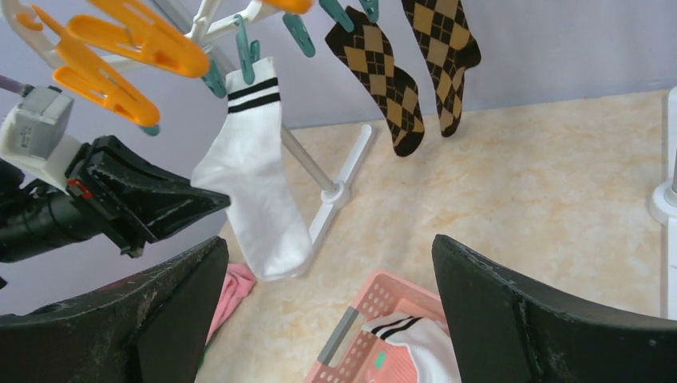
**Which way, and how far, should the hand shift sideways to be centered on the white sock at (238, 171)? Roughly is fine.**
Left by 10 centimeters.

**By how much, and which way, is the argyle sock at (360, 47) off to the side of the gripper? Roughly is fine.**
Right by 4 centimeters.

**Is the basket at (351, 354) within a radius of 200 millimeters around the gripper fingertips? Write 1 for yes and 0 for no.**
0

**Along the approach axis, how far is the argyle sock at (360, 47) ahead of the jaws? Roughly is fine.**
Around 40 centimeters.

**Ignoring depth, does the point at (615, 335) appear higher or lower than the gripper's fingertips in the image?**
Lower.

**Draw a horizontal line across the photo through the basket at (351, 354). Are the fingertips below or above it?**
Above.

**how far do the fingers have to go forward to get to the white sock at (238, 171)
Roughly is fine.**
Around 17 centimeters.

